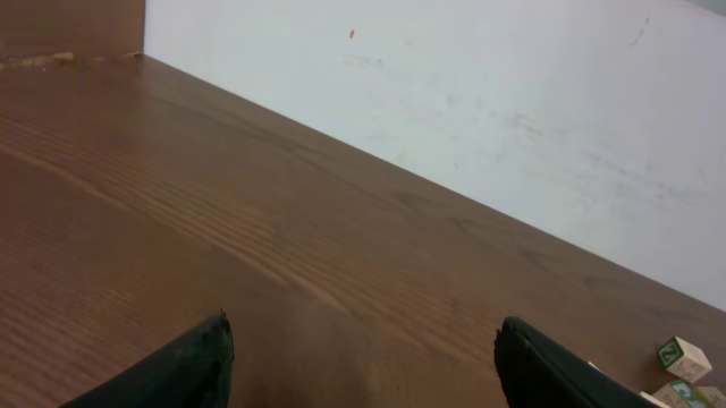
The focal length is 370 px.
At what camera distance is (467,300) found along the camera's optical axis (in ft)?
1.27

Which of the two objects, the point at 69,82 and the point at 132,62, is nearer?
the point at 69,82

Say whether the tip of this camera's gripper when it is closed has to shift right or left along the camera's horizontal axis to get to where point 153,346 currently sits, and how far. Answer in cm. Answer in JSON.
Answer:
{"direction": "left", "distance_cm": 13.7}

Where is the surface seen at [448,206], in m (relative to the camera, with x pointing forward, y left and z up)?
(0.554, -0.124, -0.004)

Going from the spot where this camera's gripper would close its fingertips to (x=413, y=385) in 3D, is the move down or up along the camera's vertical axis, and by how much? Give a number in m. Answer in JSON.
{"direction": "down", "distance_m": 0.106}

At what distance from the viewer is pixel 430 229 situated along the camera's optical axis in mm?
482

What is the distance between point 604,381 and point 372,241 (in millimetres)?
356

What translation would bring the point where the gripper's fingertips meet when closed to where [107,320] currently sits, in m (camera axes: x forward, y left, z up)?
(0.145, 0.169, -0.042)

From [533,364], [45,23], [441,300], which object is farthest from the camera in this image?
[45,23]

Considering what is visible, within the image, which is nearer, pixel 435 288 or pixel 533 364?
pixel 533 364

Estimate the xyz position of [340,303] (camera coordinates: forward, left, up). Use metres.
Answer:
(0.323, 0.022, -0.087)

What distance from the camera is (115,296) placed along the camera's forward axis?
10.06 inches

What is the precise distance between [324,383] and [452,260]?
0.23 m

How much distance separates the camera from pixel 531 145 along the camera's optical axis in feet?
1.81

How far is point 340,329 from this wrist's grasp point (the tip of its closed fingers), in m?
0.22

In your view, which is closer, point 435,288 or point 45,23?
point 435,288

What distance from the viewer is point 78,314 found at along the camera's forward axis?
23.7 cm

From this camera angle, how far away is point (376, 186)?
525mm

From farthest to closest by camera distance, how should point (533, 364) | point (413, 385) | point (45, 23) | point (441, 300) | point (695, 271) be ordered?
1. point (695, 271)
2. point (45, 23)
3. point (441, 300)
4. point (413, 385)
5. point (533, 364)

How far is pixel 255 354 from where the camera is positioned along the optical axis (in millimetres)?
257

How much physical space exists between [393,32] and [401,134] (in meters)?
0.15

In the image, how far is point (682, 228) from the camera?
21.76 inches

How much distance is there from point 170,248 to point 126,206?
0.07 m

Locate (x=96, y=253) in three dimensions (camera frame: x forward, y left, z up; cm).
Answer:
(27.8, 20.5, -3.7)

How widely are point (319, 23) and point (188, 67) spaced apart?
24.6 centimetres

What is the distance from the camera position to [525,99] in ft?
1.73

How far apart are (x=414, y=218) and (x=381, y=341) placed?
0.21m
